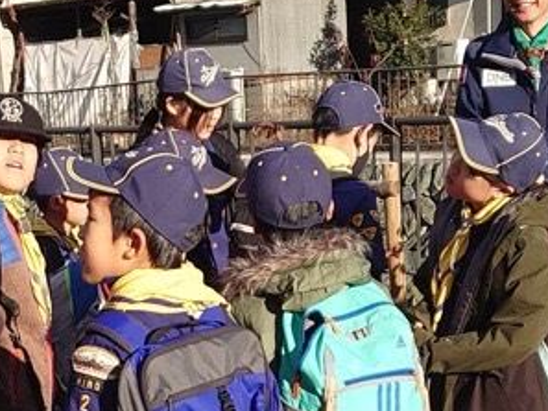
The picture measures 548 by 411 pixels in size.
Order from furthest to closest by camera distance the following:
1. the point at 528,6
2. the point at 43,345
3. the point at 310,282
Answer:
the point at 528,6
the point at 43,345
the point at 310,282

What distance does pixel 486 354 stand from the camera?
10.1 ft

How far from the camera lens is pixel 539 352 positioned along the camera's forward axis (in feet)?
10.6

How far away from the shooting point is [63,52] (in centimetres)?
2476

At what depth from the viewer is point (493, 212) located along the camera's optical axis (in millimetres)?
3231

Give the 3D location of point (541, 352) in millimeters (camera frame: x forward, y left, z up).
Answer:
(3236, -729, -404)

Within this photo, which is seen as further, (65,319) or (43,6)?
(43,6)

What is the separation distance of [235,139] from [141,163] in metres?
4.24

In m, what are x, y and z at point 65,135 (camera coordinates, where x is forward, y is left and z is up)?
(8.21, 1.48, 0.50)

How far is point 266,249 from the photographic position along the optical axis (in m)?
2.87

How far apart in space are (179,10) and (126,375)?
2194 centimetres

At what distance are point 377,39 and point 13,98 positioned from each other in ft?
58.7

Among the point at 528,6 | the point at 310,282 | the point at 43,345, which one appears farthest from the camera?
the point at 528,6

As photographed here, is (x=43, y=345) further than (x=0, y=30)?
No

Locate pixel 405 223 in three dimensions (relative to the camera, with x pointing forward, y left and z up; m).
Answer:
(6.80, -0.75, -0.11)

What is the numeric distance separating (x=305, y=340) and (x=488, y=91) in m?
1.75

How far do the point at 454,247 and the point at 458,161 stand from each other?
0.27 meters

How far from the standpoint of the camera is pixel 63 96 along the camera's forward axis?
21.2 meters

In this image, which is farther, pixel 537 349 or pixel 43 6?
pixel 43 6

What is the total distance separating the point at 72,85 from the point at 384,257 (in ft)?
67.6

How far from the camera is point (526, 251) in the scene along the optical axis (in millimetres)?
3077

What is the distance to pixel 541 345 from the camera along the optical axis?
3222 mm

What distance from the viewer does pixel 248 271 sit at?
2.84 metres
